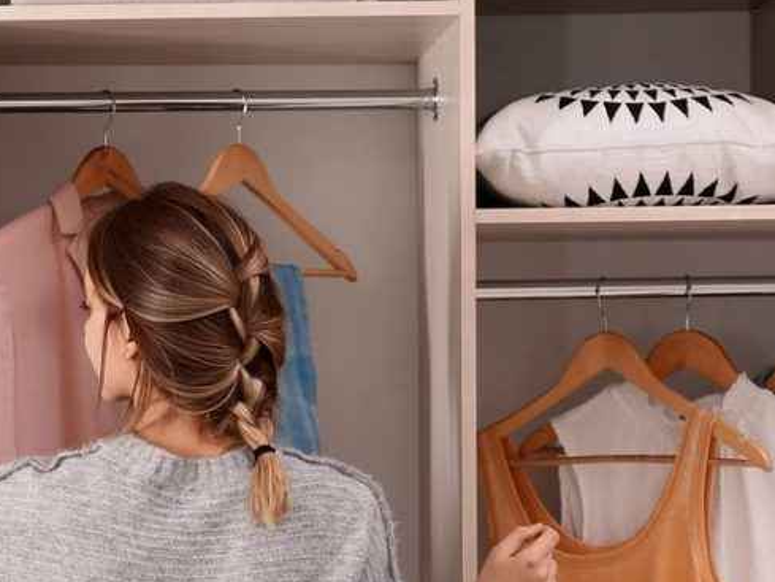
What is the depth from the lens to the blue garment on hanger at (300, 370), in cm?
244.3
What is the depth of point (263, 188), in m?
2.473
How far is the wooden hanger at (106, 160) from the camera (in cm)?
249.6
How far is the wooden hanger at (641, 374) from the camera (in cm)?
246.1
